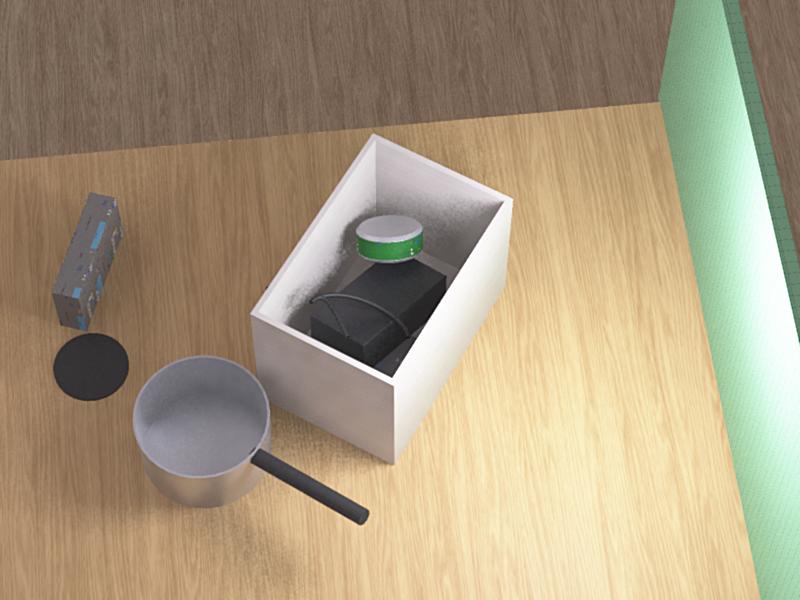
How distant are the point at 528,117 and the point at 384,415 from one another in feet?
1.89

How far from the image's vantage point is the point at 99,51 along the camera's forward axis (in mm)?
4145

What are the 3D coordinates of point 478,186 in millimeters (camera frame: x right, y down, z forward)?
(98, -142, 2769)

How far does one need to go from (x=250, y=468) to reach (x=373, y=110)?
4.761ft

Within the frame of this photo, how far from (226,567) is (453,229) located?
52.6cm

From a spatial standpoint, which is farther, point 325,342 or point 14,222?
point 14,222

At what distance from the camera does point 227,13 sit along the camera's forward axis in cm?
418.9

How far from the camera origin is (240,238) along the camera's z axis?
298.8 cm

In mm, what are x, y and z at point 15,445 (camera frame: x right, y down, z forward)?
(-491, 186, 2835)

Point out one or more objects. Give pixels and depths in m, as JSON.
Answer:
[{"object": "box", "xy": [87, 261], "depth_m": 2.866}, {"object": "can", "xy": [389, 239], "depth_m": 2.799}]

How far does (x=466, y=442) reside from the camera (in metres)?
2.84

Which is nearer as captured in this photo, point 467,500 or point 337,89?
point 467,500

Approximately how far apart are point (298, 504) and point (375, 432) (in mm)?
136

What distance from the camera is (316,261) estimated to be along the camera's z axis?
9.206 feet

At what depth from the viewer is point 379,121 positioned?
4.07 m

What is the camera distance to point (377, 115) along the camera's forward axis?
4076mm

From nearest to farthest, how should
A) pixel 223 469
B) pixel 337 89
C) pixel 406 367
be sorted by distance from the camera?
pixel 406 367
pixel 223 469
pixel 337 89

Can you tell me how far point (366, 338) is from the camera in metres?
2.74
